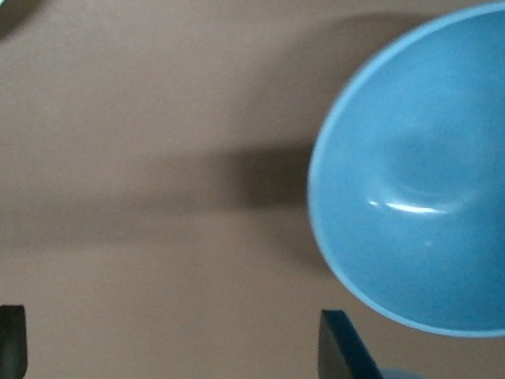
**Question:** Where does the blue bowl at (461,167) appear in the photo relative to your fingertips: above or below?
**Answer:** above

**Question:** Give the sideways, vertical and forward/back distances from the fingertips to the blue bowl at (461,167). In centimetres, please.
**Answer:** right 13.2 cm / up 4.7 cm / forward 7.4 cm

